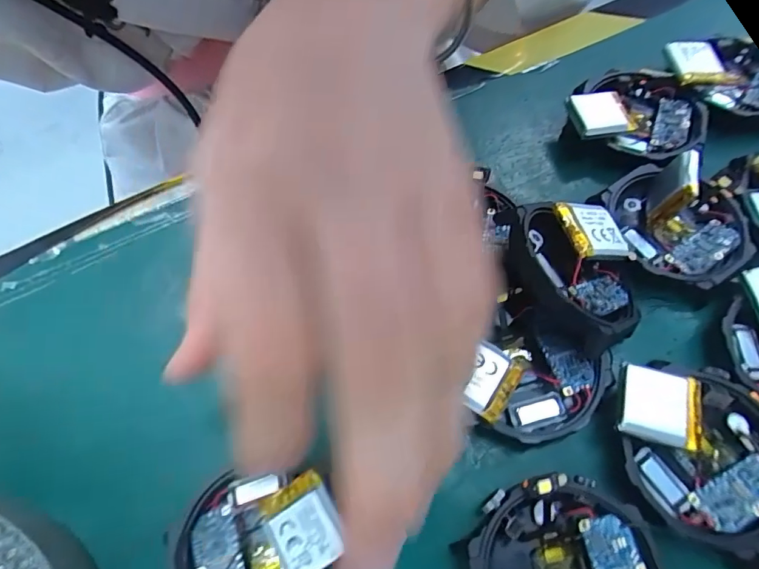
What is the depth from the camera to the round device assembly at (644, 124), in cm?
19.6
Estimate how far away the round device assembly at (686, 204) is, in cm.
16.7
